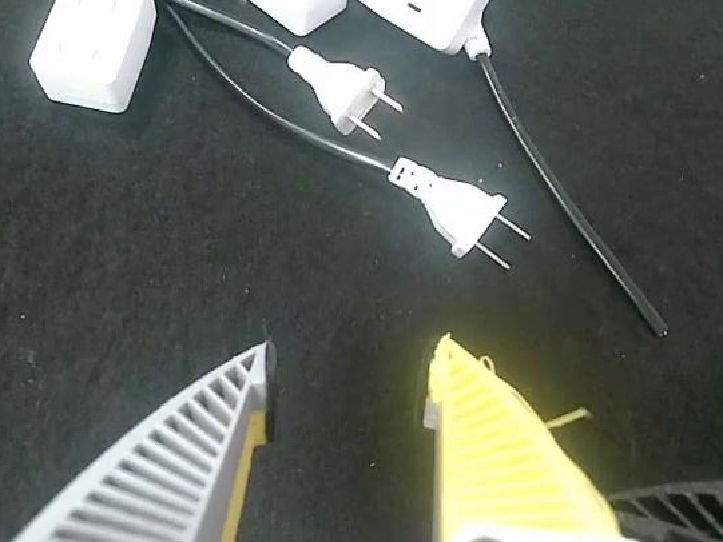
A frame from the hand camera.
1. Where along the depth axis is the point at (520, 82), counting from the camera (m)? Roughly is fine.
0.25 meters.
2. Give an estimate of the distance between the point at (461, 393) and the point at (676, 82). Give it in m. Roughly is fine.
0.22 meters.
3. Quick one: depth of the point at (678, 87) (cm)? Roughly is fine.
26 centimeters.
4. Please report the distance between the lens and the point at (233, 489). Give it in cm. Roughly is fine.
10 centimeters.
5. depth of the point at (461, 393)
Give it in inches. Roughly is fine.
4 inches.
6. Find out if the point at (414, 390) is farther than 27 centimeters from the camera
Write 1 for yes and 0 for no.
0
